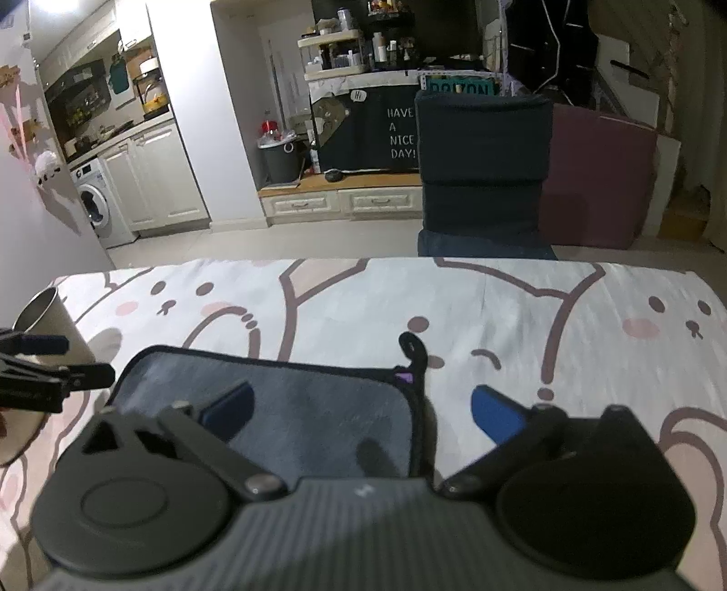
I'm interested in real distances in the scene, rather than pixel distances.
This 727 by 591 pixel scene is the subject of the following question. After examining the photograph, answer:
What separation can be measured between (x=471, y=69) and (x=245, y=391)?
78.85 inches

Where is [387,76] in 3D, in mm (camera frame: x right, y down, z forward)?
(123, -1194, 1426)

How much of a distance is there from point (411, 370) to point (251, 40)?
2264 mm

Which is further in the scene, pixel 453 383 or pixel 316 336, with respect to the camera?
pixel 316 336

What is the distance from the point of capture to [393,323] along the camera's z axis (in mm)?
308

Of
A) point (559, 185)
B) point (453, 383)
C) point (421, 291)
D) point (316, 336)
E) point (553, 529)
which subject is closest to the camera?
point (553, 529)

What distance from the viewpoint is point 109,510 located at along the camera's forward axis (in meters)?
0.039

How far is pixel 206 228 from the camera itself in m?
2.232

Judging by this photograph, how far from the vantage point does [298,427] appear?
23.5 centimetres

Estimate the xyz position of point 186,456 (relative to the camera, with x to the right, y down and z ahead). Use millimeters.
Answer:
(-43, 36, 69)

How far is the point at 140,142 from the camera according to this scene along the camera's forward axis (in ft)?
5.708

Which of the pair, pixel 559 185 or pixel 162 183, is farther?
pixel 162 183

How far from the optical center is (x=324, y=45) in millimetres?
1395

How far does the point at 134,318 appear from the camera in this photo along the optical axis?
1.205 feet

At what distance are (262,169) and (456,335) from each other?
201.3 centimetres

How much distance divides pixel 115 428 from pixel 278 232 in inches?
81.40

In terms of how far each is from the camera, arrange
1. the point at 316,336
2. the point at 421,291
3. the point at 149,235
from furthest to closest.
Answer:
1. the point at 149,235
2. the point at 421,291
3. the point at 316,336

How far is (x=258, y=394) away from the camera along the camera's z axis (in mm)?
262

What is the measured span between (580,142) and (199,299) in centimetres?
162.1

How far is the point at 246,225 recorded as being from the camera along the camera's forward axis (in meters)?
2.114

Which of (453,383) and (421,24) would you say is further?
(421,24)

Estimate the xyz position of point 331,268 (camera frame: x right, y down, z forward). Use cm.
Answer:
(-3.7, -4.7, 38.1)

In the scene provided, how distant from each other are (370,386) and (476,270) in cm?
17.9
